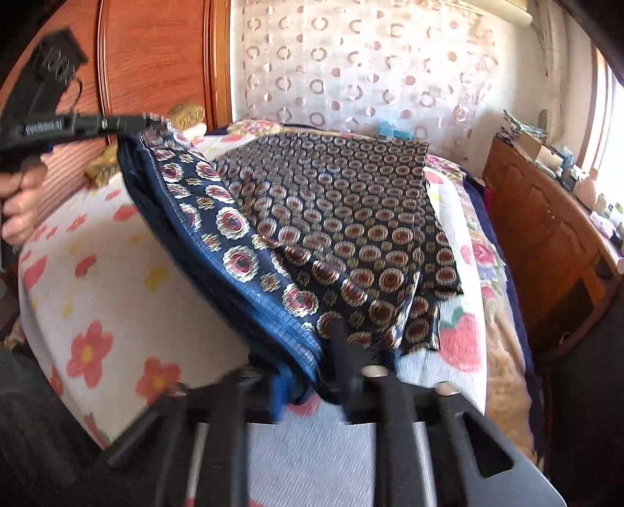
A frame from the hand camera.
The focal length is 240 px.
The depth of pixel (397, 126) is 1.67 m.
The camera is separated from pixel (332, 252) by 0.18 m.
With pixel (357, 406) set to zero depth, pixel (257, 195) sits at 0.15 m.
The camera is separated from pixel (317, 93) by 1.68 m.
Measured from the camera, the closer of pixel (283, 81) and pixel (268, 230) is pixel (268, 230).
